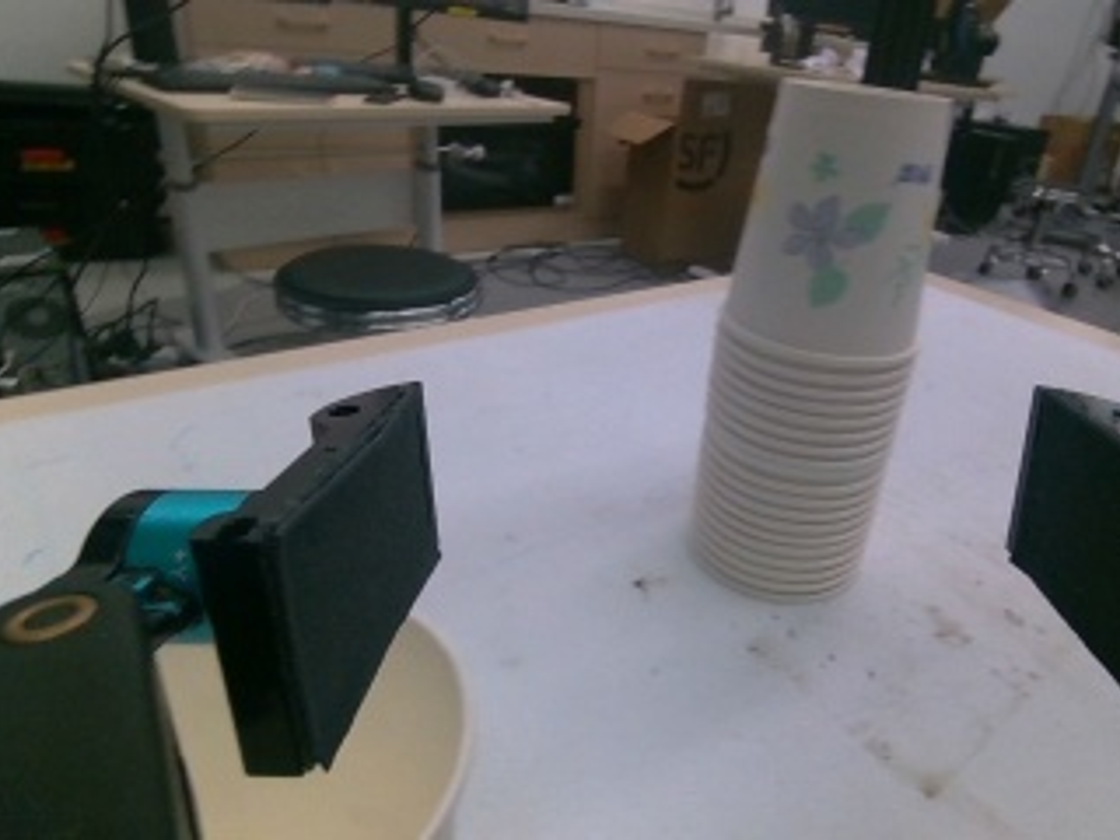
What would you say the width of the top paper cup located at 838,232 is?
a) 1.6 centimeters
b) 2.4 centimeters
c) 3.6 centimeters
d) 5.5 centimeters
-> d
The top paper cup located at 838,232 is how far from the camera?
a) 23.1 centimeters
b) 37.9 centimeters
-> a
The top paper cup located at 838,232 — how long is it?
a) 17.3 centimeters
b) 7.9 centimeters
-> b
